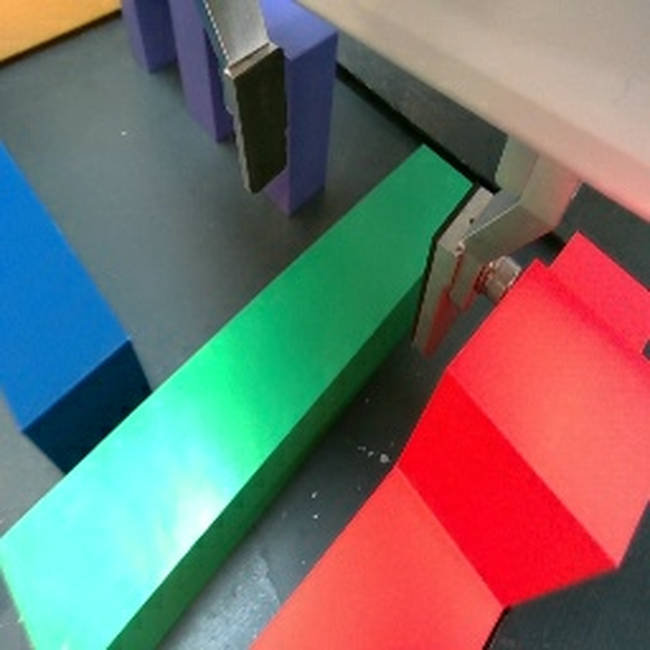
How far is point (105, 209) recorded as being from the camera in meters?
0.21

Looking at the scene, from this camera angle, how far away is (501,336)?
68 millimetres

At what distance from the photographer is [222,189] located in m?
0.22

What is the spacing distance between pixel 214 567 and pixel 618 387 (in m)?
0.12

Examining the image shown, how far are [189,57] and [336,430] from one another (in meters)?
0.17

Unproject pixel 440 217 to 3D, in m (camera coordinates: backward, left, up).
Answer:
(-0.173, -0.054, 0.035)

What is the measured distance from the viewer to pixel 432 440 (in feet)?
0.25

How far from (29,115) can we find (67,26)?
0.07 metres

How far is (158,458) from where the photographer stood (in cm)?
11.8

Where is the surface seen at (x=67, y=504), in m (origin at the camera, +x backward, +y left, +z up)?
(-0.110, 0.070, -0.038)

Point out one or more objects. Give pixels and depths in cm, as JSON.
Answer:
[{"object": "purple block", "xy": [295, 115], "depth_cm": 18.0}]

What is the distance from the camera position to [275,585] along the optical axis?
13.9 cm

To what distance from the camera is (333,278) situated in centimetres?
15.3

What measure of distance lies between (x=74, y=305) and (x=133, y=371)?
0.03m

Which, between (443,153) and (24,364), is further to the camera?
(443,153)

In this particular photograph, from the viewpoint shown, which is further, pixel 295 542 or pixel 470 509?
pixel 295 542

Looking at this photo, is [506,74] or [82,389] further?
[82,389]

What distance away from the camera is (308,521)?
0.488ft
